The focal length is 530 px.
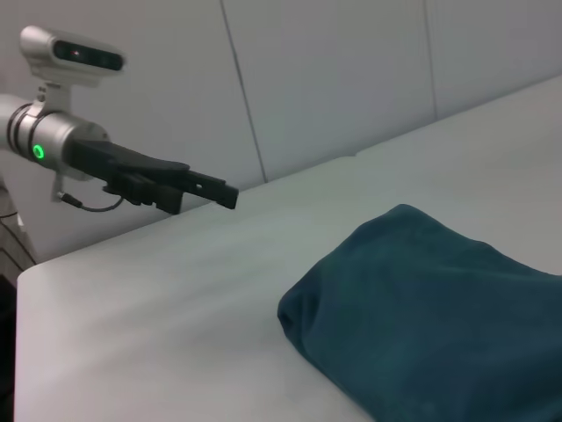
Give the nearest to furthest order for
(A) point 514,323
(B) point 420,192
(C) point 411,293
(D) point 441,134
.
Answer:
(A) point 514,323 → (C) point 411,293 → (B) point 420,192 → (D) point 441,134

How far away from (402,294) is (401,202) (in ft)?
0.768

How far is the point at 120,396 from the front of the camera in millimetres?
496

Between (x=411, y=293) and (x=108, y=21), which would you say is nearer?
(x=411, y=293)

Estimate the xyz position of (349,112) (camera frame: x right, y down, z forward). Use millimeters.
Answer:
(121, -191, 1014)

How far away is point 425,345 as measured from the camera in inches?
18.46

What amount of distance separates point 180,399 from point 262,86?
23.62 inches

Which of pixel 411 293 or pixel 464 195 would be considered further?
pixel 464 195

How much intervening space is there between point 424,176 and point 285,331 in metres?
0.403

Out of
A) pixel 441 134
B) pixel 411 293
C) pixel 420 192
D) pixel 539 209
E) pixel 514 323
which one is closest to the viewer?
pixel 514 323

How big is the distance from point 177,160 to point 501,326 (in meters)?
0.606

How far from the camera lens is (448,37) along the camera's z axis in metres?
1.052

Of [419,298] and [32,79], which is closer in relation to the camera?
[419,298]

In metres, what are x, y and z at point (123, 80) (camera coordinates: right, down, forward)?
(-0.255, -0.207, 0.840)

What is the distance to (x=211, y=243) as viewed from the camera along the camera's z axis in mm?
768

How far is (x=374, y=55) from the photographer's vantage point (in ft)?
3.281

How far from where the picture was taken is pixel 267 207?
85.1cm

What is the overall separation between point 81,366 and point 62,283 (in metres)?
0.228

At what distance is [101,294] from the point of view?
27.41 inches

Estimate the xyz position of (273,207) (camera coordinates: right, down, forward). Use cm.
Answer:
(-2.0, -0.9, 84.5)

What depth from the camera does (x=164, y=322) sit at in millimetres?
599

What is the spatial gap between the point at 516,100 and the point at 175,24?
0.695m

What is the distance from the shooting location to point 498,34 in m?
1.099
